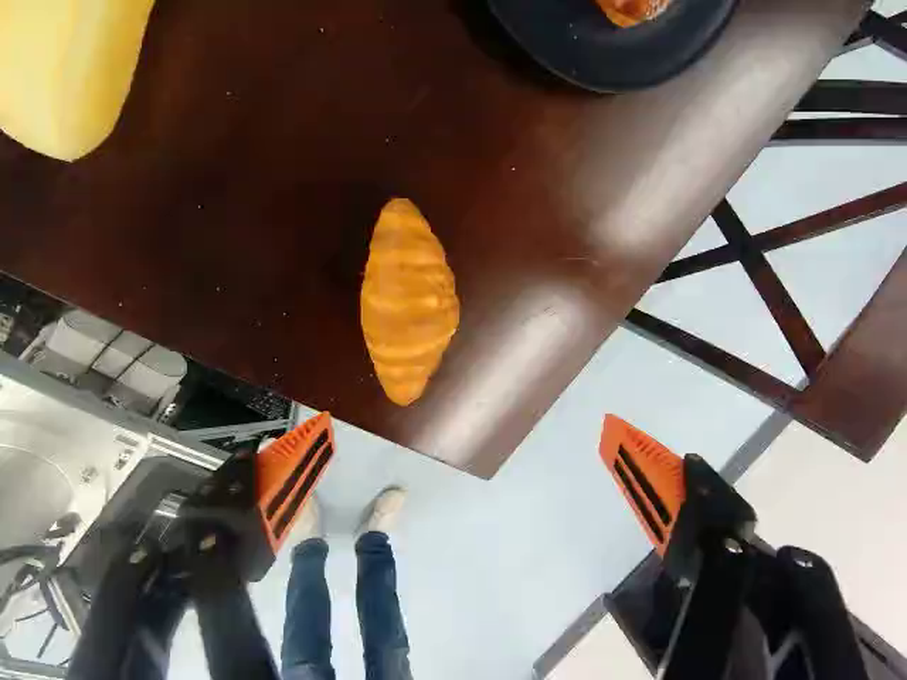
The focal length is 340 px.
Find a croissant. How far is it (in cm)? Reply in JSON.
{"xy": [410, 302], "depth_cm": 21.1}
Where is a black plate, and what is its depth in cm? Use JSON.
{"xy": [576, 54], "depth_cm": 21.8}
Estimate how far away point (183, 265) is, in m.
0.199
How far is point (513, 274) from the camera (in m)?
0.273
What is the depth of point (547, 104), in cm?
23.1
